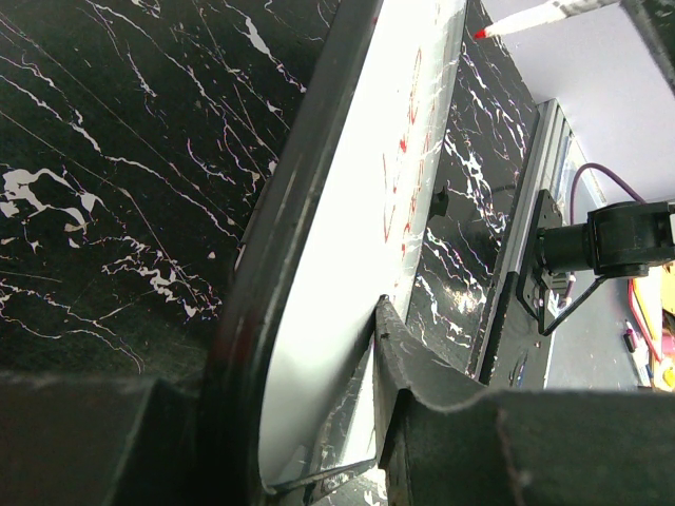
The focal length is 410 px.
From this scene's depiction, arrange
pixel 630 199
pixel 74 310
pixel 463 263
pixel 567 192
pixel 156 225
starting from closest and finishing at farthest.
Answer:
pixel 74 310, pixel 156 225, pixel 463 263, pixel 567 192, pixel 630 199

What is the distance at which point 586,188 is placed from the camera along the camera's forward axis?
763 millimetres

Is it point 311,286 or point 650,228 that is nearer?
point 311,286

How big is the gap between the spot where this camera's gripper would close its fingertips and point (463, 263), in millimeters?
334

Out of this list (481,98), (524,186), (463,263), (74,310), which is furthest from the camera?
(524,186)

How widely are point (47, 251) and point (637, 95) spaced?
82.9 cm

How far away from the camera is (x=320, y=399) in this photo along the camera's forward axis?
98 mm

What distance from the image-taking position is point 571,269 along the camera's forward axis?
1.789 feet

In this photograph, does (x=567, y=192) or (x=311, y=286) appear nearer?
(x=311, y=286)

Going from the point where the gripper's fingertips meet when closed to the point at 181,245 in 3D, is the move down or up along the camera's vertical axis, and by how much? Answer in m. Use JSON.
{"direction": "up", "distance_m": 0.026}

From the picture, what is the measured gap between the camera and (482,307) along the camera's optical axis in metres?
0.47

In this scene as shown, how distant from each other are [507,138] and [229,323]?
588 millimetres

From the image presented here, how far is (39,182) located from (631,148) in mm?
896

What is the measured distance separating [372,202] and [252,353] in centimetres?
6.5

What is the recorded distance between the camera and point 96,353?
0.690 feet

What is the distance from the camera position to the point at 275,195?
77mm

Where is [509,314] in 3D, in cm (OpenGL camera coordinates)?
(20.8, -7.1, -49.9)

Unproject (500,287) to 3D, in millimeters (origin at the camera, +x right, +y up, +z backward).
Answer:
(201, -38, -512)

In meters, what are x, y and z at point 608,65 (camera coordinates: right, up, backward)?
(0.425, 0.302, -0.643)

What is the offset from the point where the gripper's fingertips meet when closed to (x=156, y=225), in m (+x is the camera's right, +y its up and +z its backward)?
(-0.105, 0.038, -0.090)

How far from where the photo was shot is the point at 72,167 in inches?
8.43

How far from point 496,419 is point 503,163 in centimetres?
57.7

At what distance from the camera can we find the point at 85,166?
218mm

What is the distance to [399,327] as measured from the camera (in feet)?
0.38

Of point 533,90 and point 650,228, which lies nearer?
point 650,228

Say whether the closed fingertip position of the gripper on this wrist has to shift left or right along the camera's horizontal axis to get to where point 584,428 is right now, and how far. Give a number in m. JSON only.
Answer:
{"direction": "right", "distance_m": 0.021}

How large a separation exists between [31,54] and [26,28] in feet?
0.04
